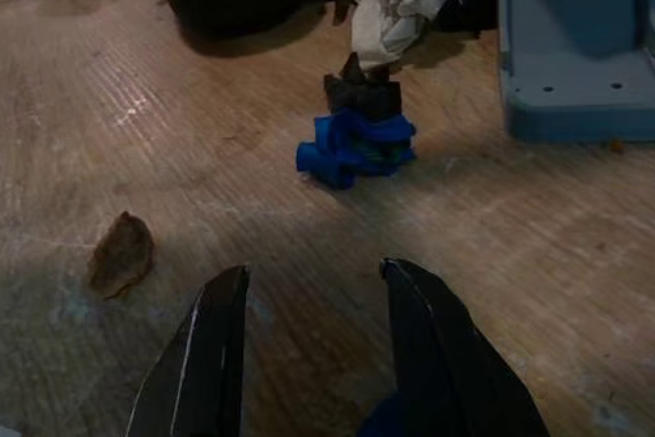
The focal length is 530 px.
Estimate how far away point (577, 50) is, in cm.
16.8
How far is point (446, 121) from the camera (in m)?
0.174
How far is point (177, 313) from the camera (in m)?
0.149
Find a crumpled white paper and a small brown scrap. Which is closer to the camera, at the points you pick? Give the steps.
Crumpled white paper: pixel (392, 4), depth ≈ 18.9 cm
Small brown scrap: pixel (123, 253), depth ≈ 16.1 cm
Depths: 16.1 < 18.9
Answer: small brown scrap
